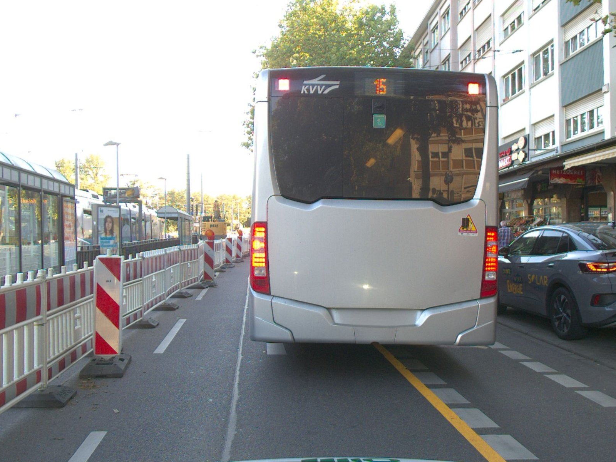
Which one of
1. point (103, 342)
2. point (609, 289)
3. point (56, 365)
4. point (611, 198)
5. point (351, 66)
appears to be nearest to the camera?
point (56, 365)

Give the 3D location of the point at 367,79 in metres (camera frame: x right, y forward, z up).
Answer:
(0.58, 6.11, 1.42)

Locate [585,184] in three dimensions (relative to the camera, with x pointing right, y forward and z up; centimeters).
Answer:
(953, 2116, 153)

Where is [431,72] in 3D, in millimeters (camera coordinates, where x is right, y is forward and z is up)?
(1208, 6074, 1487)

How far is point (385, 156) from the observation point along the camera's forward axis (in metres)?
6.07

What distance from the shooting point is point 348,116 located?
6068mm

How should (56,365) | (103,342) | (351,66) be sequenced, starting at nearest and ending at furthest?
1. (56,365)
2. (351,66)
3. (103,342)

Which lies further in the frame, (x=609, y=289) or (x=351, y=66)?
(x=609, y=289)

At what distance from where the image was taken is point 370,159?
6.06 m

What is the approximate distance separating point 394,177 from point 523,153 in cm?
1751

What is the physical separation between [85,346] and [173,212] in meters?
40.1

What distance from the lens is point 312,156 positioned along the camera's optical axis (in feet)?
19.9

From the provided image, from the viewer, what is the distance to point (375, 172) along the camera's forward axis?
235 inches

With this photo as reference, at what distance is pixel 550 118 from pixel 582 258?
58.0ft

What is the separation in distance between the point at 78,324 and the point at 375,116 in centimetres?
369

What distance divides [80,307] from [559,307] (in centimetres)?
652

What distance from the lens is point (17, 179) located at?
40.3 ft

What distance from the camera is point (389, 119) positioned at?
607cm

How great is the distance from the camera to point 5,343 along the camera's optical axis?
4655mm

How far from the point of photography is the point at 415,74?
20.1ft

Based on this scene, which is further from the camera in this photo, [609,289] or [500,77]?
[609,289]

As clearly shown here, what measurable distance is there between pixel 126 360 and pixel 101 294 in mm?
755
